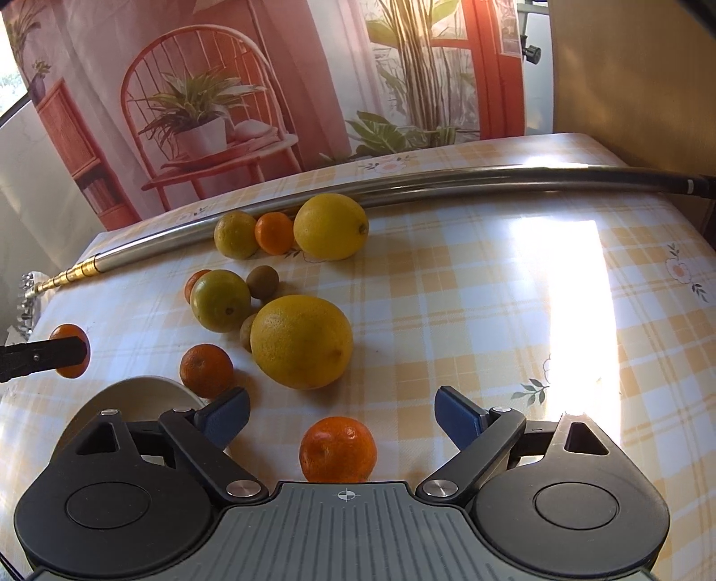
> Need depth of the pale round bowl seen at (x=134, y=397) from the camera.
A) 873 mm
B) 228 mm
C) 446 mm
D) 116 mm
B
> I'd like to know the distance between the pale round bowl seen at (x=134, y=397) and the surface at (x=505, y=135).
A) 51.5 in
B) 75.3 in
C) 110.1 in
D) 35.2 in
D
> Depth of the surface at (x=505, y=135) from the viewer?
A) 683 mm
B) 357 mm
A
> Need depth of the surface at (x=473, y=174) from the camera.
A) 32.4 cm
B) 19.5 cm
A
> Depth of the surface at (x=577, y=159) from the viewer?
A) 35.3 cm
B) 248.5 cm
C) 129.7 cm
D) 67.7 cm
A
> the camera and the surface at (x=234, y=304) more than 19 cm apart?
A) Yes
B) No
A
